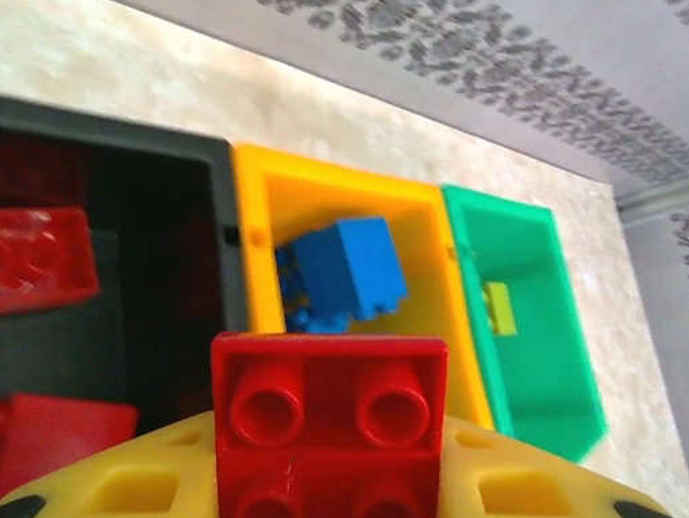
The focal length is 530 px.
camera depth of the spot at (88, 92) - 0.231 metres
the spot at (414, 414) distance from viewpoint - 0.071 metres
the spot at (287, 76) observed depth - 0.324 metres
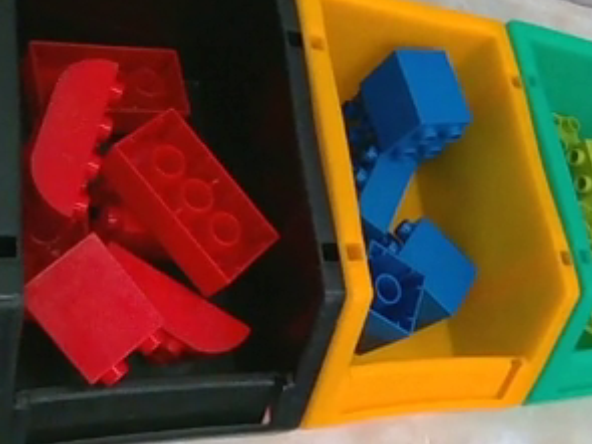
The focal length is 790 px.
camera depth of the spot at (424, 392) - 0.333 metres
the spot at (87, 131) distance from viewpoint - 0.277 metres
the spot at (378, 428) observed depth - 0.361 metres
